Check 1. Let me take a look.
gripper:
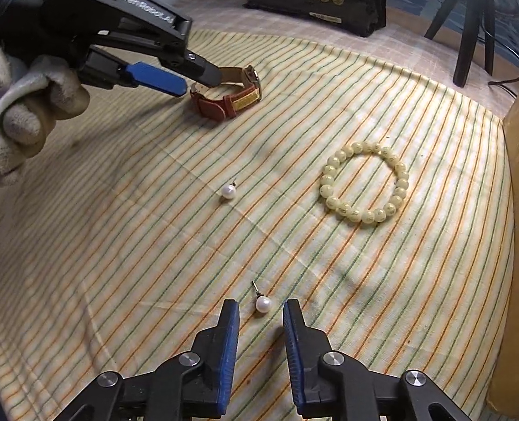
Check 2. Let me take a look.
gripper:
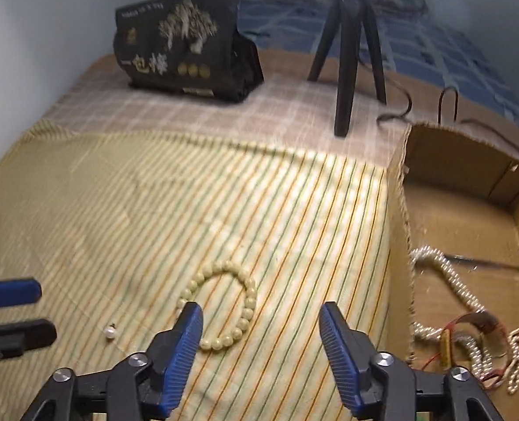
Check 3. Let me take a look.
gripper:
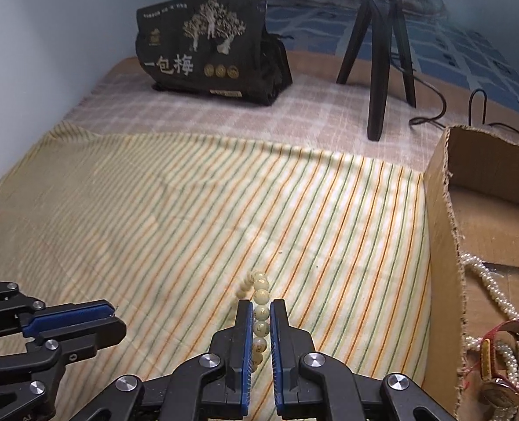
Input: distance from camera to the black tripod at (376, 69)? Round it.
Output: 23 cm
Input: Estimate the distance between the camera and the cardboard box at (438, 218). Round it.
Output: 15 cm
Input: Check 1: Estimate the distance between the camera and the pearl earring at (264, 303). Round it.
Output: 13 cm
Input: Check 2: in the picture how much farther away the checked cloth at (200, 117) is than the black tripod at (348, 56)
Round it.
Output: 7 cm
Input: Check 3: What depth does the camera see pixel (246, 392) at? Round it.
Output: 7 cm
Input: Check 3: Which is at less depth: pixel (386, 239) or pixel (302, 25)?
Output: Pixel (386, 239)
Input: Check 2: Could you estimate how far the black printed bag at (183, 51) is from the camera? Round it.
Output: 29 cm
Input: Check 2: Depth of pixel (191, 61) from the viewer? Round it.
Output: 30 cm
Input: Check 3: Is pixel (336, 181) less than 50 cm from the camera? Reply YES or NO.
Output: YES
